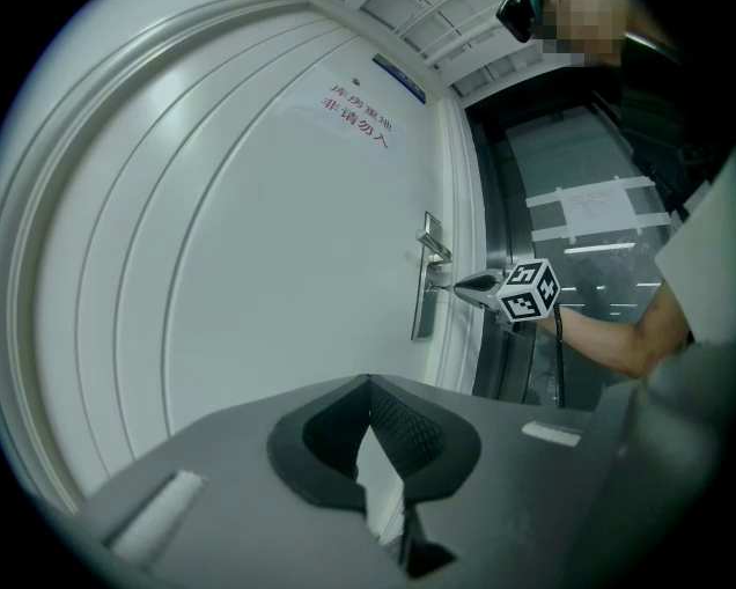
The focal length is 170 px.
What distance separates the point at column 509, row 233 from the camera (cm)? about 60.7 cm
What's the camera depth reading for the point at column 391, row 350 (cm)? about 35.0 cm
Which is nearest the camera out of the point at column 294, row 185 and the point at column 376, row 396? the point at column 376, row 396
Camera-to-point at column 463, row 200 range (cm)? about 48.1 cm
If I'm looking through this camera, how far away is the point at column 425, row 160 (cm)? about 43.9 cm
